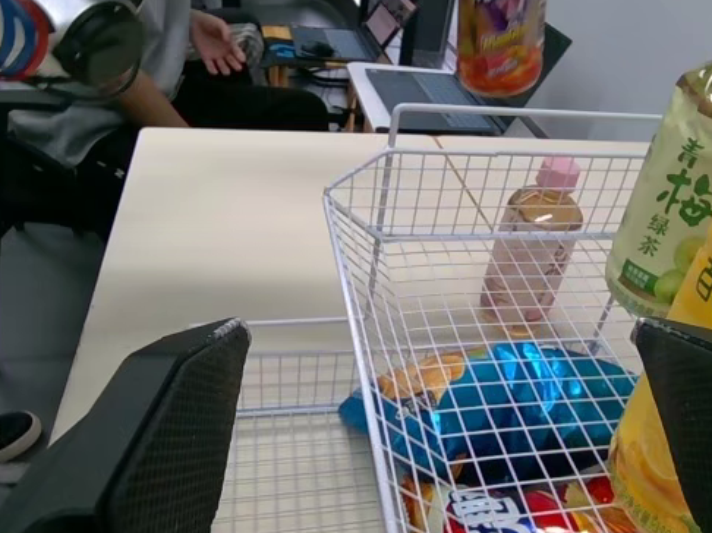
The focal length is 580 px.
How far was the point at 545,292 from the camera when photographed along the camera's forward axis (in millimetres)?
440

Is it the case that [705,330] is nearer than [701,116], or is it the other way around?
[705,330]

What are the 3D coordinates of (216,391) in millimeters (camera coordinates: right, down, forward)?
(-21, 19, 87)

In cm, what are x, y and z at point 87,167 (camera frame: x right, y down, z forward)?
(-53.4, -19.6, 118.0)

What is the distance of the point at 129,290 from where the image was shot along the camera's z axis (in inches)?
20.77

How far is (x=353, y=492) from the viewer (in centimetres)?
38.8

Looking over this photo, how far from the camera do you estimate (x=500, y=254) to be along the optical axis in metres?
0.45

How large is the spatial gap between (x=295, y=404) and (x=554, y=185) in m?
0.27

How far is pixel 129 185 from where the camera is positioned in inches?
26.62

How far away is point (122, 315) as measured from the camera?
1.639 feet

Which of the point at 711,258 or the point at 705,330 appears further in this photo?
the point at 711,258

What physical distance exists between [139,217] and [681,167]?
0.53 meters

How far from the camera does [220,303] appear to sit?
20.53 inches

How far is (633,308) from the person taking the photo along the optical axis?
0.906ft

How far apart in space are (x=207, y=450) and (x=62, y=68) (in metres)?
0.39

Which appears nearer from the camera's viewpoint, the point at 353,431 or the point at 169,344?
the point at 169,344

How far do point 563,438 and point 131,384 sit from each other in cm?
27.1
